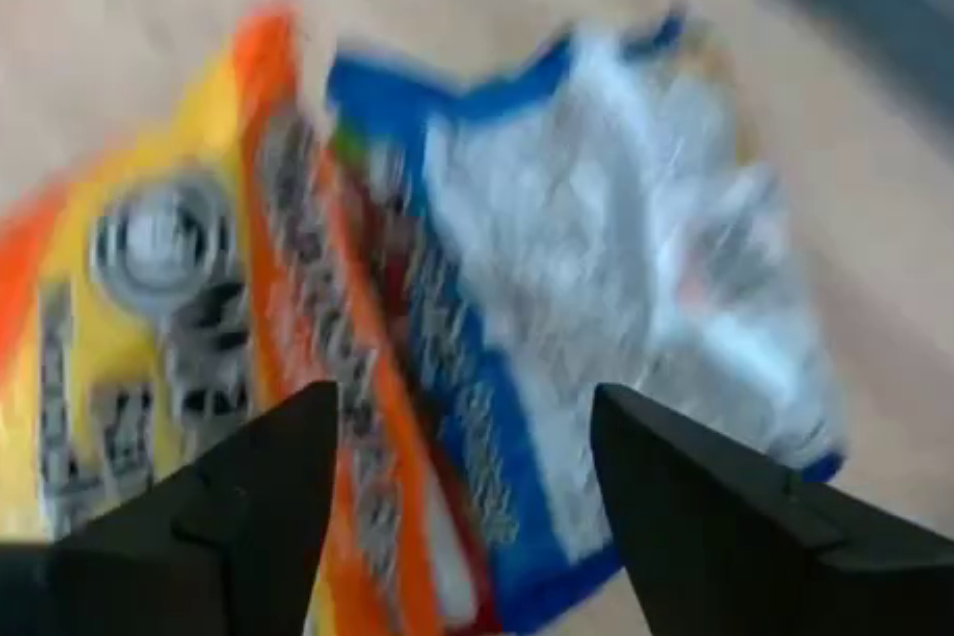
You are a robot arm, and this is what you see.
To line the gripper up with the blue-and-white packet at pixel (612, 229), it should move 3.3 centimetres right and 1.8 centimetres up.
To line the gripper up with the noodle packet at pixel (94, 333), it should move 6.0 centimetres left and 1.3 centimetres up.
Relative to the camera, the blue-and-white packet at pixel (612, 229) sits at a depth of 14.3 centimetres.
